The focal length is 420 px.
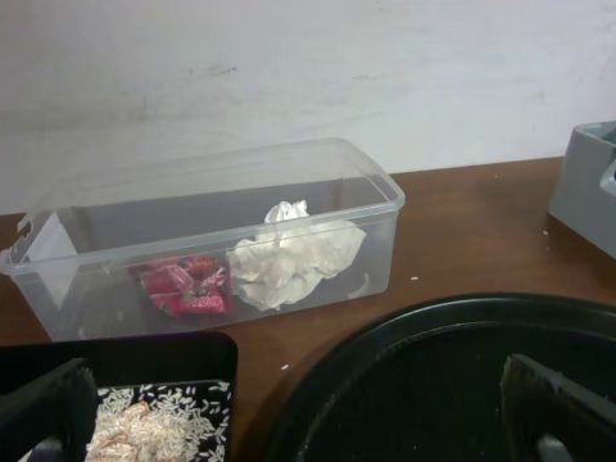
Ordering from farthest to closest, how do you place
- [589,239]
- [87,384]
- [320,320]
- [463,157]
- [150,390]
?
[463,157]
[589,239]
[320,320]
[150,390]
[87,384]

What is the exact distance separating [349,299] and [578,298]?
8.02 inches

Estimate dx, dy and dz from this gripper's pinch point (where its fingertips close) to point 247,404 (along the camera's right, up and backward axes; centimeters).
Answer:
(-4.0, -8.8, -19.6)

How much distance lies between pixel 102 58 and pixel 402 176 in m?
0.438

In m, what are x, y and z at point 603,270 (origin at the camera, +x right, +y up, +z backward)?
(0.288, -0.038, -0.406)

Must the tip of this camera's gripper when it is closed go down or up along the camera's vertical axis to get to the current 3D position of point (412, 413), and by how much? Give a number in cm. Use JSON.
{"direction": "down", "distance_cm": 8.6}

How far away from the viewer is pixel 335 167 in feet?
1.610

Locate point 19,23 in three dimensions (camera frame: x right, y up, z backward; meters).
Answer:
(-0.342, 0.246, -0.484)

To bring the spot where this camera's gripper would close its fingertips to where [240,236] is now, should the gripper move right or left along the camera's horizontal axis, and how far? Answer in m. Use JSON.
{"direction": "left", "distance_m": 0.048}

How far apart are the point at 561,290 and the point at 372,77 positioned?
0.355 metres

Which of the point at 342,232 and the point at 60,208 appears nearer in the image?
the point at 342,232

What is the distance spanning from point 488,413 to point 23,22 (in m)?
0.621

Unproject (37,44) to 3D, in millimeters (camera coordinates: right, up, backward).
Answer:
(-328, 227, -496)

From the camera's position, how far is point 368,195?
16.15 inches

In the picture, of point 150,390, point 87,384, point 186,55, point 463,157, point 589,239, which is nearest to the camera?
point 87,384

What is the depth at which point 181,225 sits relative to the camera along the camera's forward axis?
49.5cm

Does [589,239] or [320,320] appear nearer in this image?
[320,320]

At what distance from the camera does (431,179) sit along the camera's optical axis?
0.621 m

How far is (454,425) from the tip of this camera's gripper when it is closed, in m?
0.215

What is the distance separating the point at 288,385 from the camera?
0.306 metres

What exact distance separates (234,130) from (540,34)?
1.442ft

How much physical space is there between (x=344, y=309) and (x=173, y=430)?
172mm

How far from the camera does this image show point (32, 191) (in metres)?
0.586

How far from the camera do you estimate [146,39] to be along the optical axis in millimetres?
511

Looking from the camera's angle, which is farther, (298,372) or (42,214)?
(42,214)

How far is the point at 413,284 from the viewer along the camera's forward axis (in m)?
0.406

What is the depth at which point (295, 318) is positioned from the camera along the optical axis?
1.214ft
